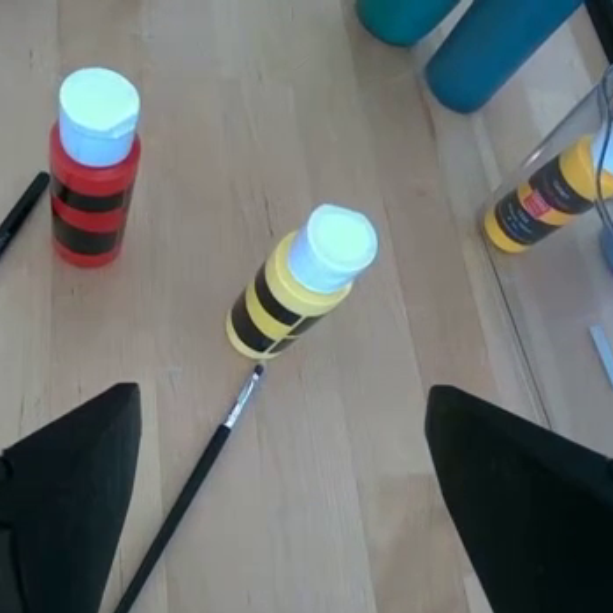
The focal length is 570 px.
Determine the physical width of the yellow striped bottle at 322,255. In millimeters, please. My estimate is 31 millimeters.
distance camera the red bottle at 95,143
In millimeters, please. Depth: 195 millimeters.
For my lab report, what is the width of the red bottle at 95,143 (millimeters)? 31 millimeters
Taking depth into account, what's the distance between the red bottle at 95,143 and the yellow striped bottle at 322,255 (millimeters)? Straight line: 87 millimeters.
